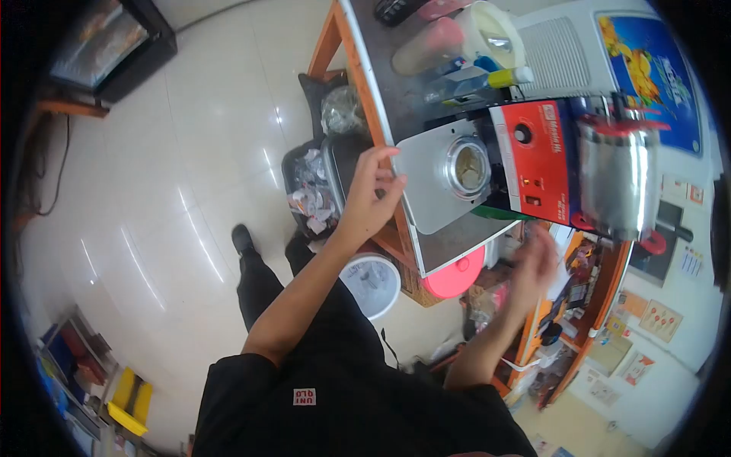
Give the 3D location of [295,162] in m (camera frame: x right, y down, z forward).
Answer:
(-0.293, -0.265, 0.835)

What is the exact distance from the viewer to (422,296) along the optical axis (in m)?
0.98

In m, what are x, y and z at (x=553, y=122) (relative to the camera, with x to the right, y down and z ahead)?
(0.252, -0.152, 0.227)

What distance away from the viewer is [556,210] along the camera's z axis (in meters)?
0.29

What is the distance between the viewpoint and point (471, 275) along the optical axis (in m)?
0.99

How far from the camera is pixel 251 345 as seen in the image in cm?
28.4

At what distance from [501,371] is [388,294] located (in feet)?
5.17

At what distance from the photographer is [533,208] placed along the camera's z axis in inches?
13.26

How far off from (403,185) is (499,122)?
20.2 centimetres

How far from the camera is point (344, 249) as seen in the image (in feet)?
1.09

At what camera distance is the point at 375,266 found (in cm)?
114.0

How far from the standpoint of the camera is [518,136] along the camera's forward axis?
0.934ft

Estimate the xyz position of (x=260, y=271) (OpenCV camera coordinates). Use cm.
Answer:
(-55.2, 19.6, 105.7)

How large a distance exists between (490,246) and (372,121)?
1429 mm

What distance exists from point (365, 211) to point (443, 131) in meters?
0.21

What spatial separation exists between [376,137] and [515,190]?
1.090 feet

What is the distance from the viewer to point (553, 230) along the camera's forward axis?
0.87 meters
